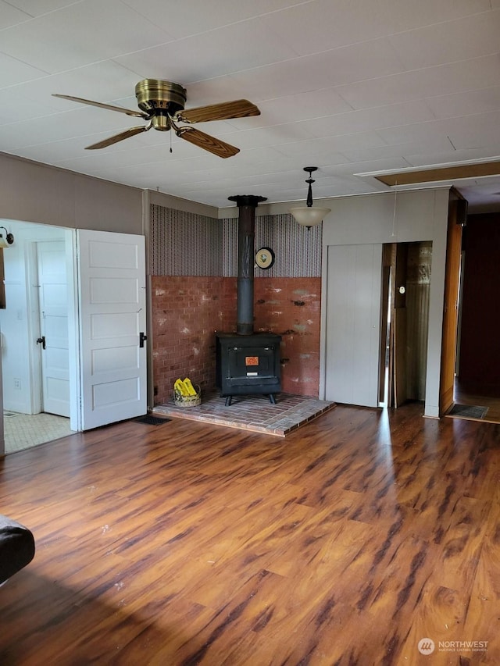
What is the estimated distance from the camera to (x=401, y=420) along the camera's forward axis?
17.5ft

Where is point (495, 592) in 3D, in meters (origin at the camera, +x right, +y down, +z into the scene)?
(1.18, 1.25, 2.34)

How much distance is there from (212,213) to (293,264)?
4.33 ft

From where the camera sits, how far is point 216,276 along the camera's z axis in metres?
6.70

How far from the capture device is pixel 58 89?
2672mm

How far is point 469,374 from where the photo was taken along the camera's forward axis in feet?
24.2

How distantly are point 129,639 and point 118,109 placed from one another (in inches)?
93.5

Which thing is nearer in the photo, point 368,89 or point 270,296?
point 368,89

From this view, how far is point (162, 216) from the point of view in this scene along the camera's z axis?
5.69m

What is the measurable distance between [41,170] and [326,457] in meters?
3.56

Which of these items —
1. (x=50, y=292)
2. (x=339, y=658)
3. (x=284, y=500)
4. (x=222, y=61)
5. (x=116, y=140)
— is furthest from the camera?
(x=50, y=292)

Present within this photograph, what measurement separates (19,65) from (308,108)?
1.56m

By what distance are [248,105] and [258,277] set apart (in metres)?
4.37

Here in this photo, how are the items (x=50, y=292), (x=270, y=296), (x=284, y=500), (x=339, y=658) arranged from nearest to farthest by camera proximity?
(x=339, y=658) → (x=284, y=500) → (x=50, y=292) → (x=270, y=296)

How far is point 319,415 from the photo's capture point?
18.1ft

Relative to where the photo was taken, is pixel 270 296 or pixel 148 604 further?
pixel 270 296

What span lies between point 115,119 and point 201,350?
146 inches

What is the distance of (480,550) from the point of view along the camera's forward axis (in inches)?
107

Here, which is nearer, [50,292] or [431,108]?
[431,108]

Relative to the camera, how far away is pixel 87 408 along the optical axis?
4.85 metres

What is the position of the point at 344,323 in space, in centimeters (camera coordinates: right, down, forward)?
(116, -11, 595)

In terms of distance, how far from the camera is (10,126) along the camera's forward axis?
328 centimetres

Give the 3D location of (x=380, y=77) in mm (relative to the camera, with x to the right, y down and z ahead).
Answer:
(665, -1298, 2471)
